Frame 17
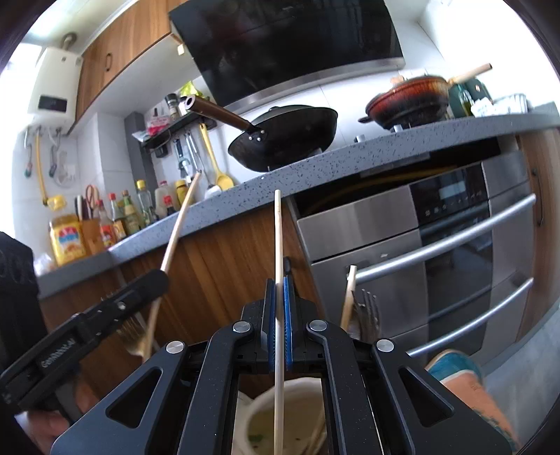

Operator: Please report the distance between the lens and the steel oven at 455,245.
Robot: 0.265 m.
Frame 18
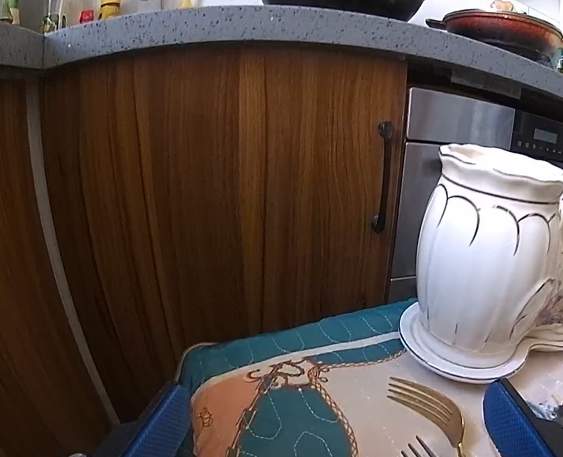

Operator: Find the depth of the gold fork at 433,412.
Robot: 0.187 m.
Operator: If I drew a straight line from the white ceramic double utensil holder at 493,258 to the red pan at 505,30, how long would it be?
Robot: 0.779 m.
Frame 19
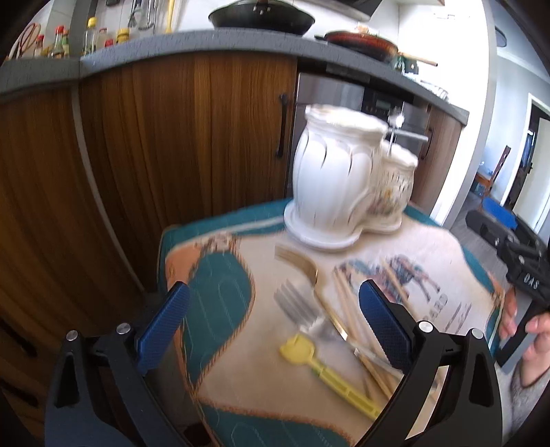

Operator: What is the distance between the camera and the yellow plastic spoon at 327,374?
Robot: 0.130 m.
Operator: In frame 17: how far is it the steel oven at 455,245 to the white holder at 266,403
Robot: 0.345 m.
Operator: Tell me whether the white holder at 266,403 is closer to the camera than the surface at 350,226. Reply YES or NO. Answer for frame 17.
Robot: YES.
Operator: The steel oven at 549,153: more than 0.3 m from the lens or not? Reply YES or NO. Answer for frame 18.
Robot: YES.
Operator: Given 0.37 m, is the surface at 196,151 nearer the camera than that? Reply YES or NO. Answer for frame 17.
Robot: NO.
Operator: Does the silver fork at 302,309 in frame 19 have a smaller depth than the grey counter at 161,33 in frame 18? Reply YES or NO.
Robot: YES.
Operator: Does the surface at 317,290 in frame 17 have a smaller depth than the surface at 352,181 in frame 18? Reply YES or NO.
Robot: YES.
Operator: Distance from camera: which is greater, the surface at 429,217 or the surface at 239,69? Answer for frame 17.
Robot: The surface at 239,69.
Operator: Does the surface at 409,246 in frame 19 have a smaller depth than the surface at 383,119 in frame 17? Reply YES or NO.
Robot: YES.
